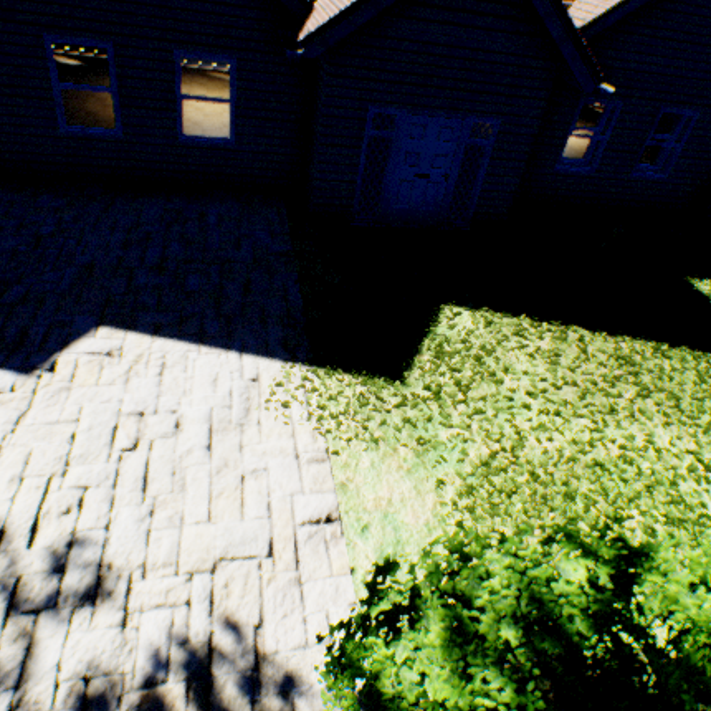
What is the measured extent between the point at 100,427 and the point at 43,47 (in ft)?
22.2

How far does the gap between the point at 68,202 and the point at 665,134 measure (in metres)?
20.3

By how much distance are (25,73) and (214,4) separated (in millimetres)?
3372

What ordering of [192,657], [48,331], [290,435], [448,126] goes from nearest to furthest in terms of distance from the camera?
[192,657], [290,435], [48,331], [448,126]

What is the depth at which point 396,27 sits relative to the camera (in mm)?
7970

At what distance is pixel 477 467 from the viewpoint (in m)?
6.02

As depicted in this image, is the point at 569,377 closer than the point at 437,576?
No

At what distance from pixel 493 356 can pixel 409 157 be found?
4.29 metres

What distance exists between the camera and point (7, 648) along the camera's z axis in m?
4.20

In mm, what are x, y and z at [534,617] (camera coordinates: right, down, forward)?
(1040, 1499, 3227)

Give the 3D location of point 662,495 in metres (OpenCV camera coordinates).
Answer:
(3.43, 1.53, 6.08)

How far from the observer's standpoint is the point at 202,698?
416 cm

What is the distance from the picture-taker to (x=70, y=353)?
21.4 ft

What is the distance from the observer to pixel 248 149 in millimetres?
9999

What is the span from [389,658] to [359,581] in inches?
86.1

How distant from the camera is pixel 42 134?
30.1 ft

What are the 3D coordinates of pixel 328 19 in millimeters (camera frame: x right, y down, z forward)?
(-401, -4917, 7262)

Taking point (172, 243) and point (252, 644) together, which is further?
point (172, 243)

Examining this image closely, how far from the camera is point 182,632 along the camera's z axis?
446 cm

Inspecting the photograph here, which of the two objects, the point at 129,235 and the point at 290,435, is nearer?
the point at 290,435

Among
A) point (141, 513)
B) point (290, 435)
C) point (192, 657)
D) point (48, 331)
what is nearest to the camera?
point (192, 657)

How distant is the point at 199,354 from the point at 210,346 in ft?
0.69

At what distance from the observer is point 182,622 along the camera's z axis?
4.51 metres
